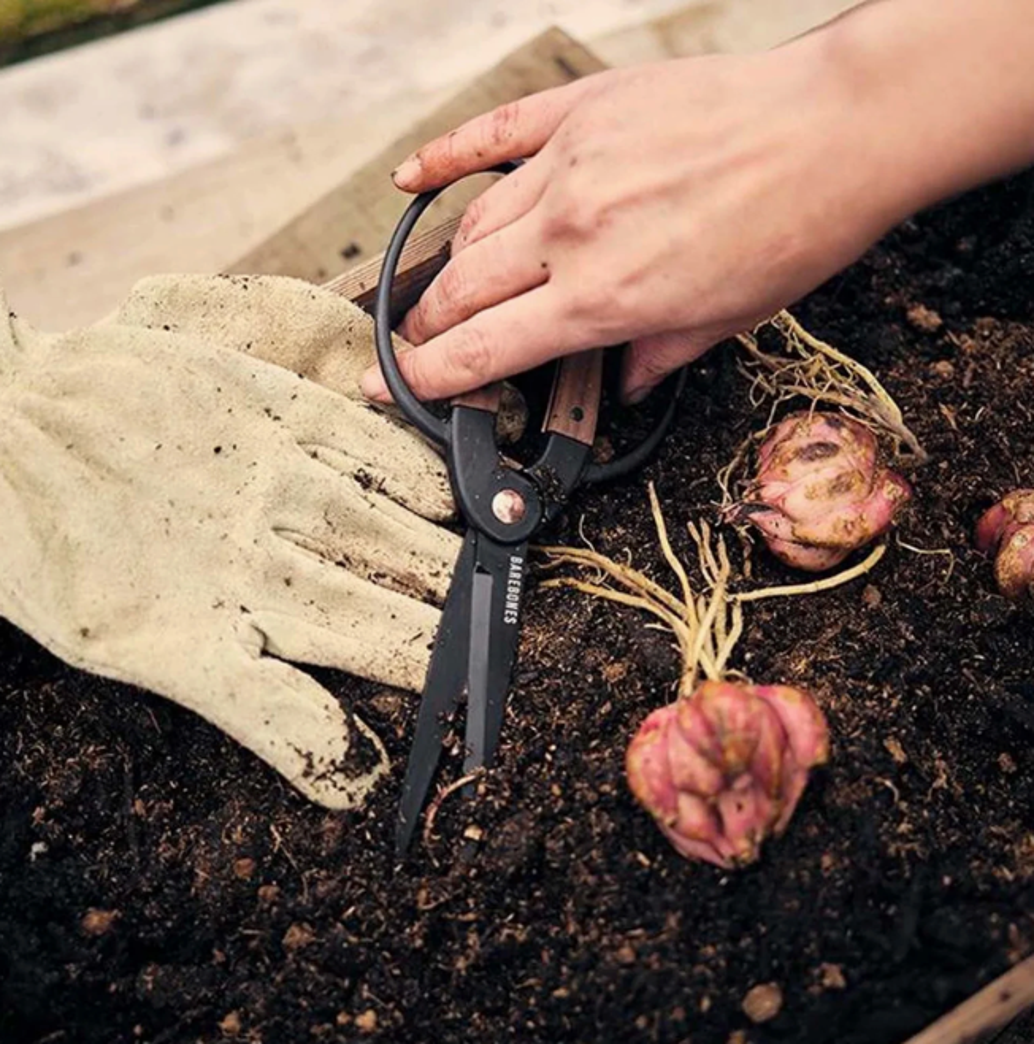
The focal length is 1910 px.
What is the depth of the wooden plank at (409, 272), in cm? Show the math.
Opposite edges: (326, 289), (461, 218)
Actual size ≈ 4.8 cm
Size in the image = √((461 - 326)² + (289 - 218)²) = 153 px
Depth = focal length · actual size / size in the image = 1910 · 4.8 / 153 = 59.9 cm
